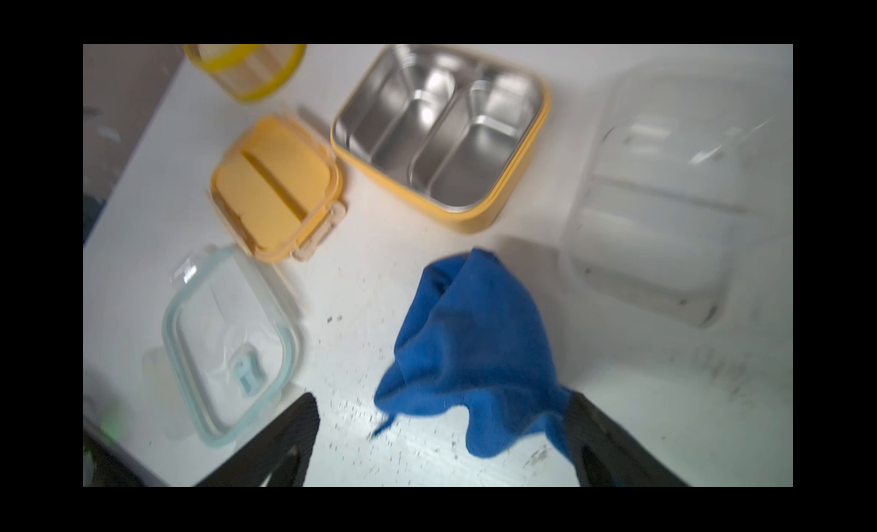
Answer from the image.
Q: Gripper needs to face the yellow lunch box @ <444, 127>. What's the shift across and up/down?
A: right 3 millimeters, up 90 millimeters
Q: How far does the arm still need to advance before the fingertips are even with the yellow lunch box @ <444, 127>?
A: ~255 millimeters
